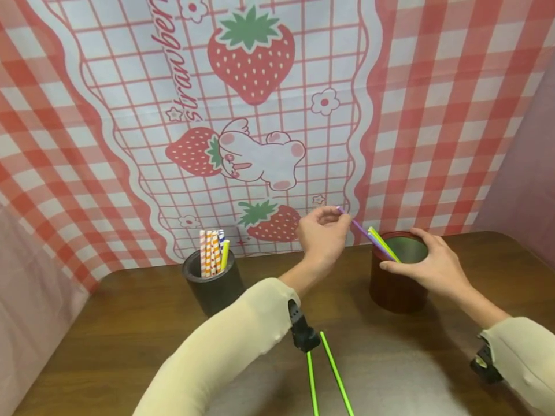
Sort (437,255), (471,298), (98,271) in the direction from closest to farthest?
(471,298), (437,255), (98,271)

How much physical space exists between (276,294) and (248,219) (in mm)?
303

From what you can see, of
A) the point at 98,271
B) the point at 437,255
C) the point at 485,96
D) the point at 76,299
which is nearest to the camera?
the point at 437,255

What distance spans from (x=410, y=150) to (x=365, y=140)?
3.92 inches

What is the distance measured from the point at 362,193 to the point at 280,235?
21.2 centimetres

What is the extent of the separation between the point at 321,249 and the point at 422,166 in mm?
325

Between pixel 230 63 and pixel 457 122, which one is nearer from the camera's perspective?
pixel 230 63

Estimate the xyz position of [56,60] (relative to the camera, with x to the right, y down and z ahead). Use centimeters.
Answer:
(-32.5, -23.9, 39.1)

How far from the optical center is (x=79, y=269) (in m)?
0.639

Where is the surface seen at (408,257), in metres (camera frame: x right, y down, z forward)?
(0.232, 0.098, 0.517)

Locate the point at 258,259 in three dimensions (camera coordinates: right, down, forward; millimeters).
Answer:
(-53, 152, 746)

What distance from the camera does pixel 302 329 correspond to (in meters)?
0.356

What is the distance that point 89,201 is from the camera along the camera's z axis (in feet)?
1.867

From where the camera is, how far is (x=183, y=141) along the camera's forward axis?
49.2 centimetres

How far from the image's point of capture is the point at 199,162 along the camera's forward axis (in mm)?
523

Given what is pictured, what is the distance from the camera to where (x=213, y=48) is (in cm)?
39.1

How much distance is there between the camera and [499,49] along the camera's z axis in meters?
0.447

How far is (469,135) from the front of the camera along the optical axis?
21.08 inches

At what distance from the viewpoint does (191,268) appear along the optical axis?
54.3 centimetres

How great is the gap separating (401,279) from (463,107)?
0.351 m

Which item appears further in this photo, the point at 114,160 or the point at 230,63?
the point at 114,160

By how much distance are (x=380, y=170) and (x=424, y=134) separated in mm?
99
